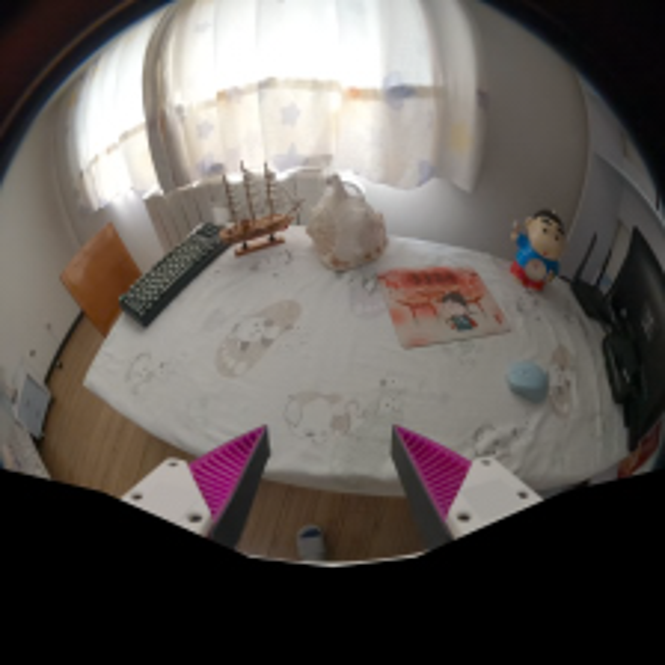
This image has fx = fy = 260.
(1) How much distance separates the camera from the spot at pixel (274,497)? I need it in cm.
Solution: Roughly 91.5cm.
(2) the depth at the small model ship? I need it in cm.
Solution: Roughly 57.9cm.
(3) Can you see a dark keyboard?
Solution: Yes.
